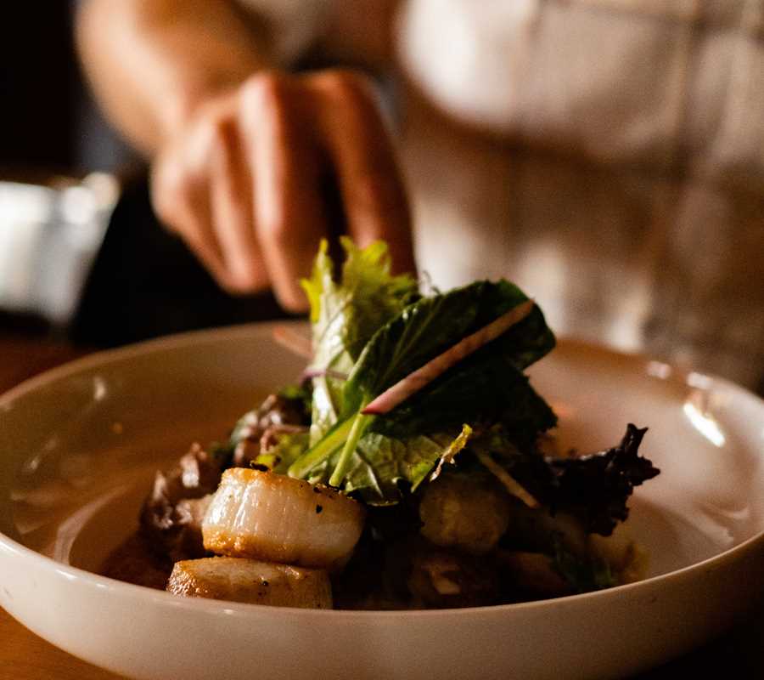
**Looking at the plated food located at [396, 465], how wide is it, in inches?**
5.4 in

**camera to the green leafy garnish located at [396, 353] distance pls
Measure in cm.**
41.0 cm

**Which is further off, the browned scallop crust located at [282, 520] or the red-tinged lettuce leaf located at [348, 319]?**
the red-tinged lettuce leaf

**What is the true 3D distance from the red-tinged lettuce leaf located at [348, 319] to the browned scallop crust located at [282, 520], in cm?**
8.4 cm

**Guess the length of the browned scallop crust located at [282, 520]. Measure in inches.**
1.5 in

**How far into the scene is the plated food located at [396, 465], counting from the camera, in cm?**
39.3 cm

